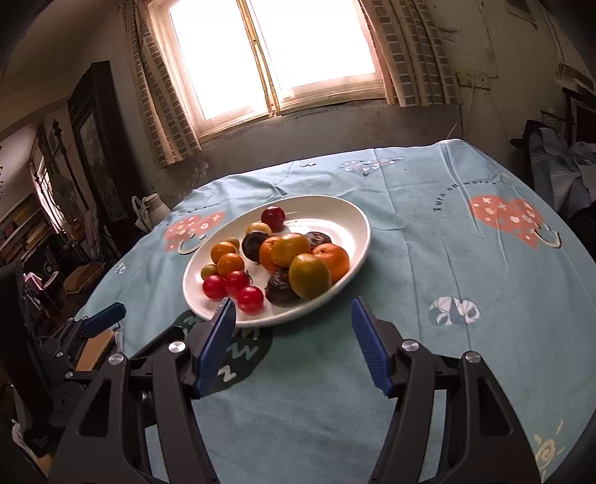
Camera-to-spot at (306,387) range?
approximately 15.9 cm

Camera-to-spot at (438,121) range?
approximately 80.6 cm

Camera-to-spot at (239,219) range?
approximately 39.2 cm

Camera-to-spot at (306,134) range?
approximately 103.2 cm

Camera-to-spot at (478,350) range?
approximately 12.3 cm

